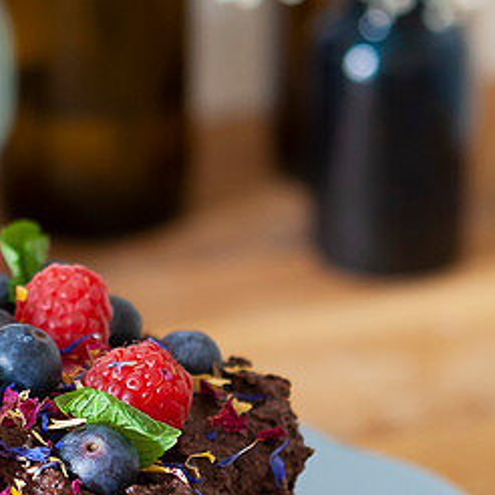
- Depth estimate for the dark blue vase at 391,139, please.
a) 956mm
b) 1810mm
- a)
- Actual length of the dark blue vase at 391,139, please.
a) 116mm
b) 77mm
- b)
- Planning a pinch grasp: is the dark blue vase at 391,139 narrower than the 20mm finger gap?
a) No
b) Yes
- a)
